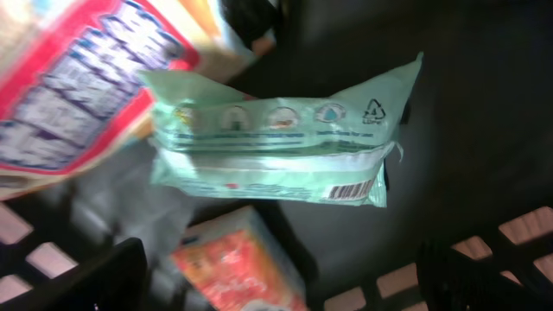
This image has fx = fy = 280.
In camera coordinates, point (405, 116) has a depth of 5.8 in.
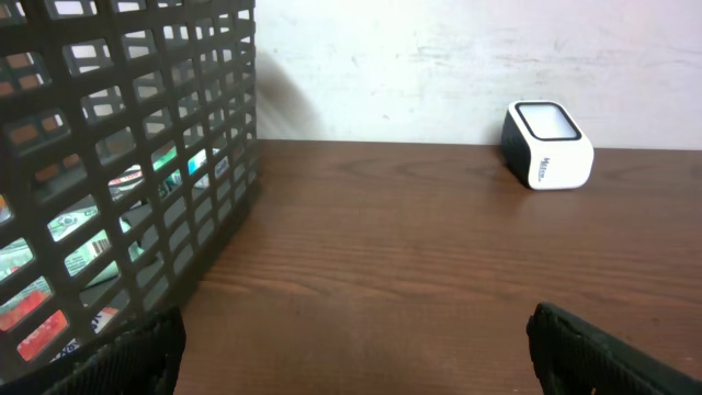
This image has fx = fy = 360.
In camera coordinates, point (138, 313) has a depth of 9.0 in.
